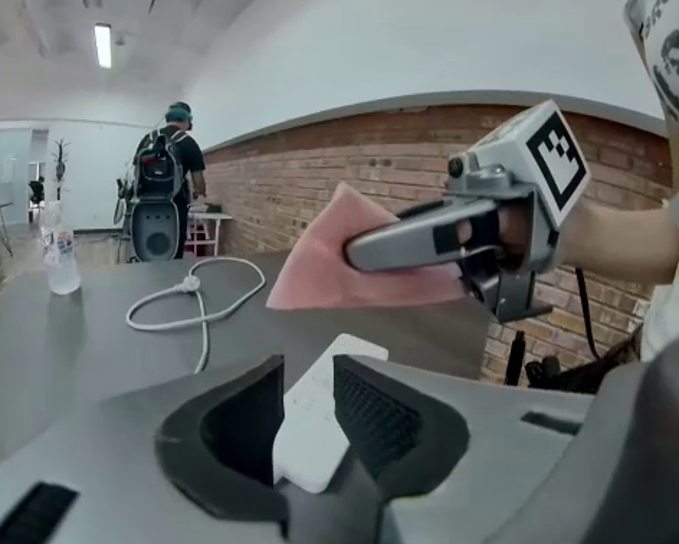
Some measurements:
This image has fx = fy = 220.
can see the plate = No
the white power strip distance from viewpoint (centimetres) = 17.9
